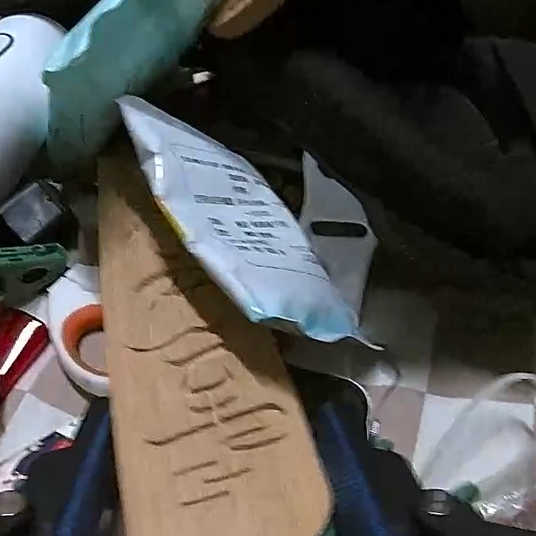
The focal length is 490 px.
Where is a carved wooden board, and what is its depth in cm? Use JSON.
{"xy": [223, 485], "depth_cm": 9.4}
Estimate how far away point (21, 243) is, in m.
0.17
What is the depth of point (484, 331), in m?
0.15
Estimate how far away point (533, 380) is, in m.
0.14
